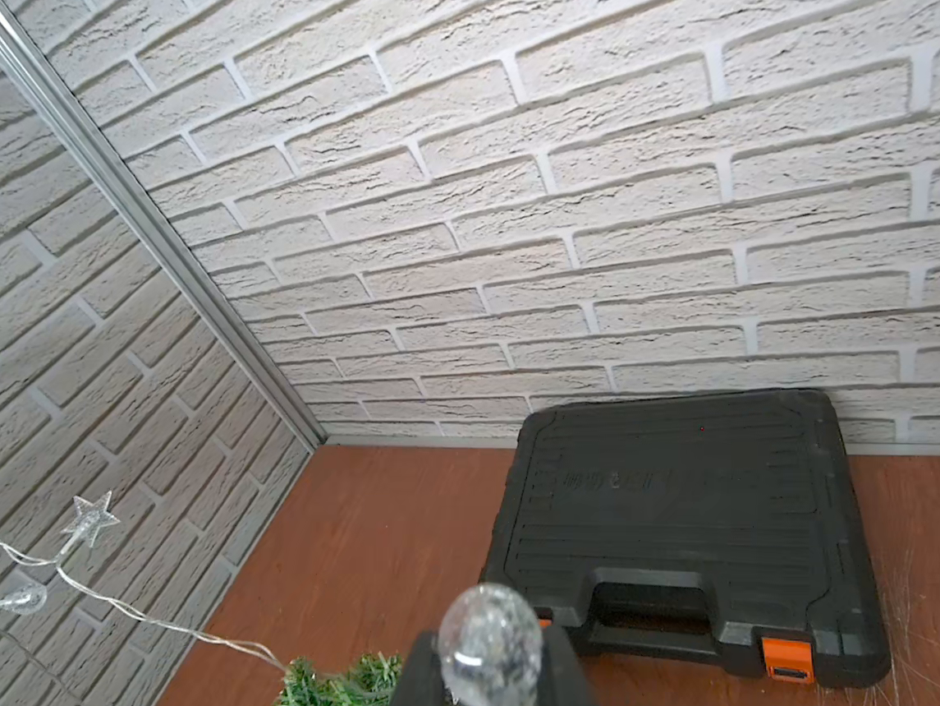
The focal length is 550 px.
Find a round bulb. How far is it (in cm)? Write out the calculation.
Pixel: (491, 644)
Edge pixels: (436, 641), (541, 655)
Span in the image = sqrt((541 - 436)^2 + (655 - 641)^2) = 106 px
Actual span ≈ 1.8 cm
Depth = focal length * actual span / span in the image = 550 * 1.8 / 106 = 9.3 cm
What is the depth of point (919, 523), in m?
0.540
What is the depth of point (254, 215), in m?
0.750
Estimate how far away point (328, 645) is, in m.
0.711
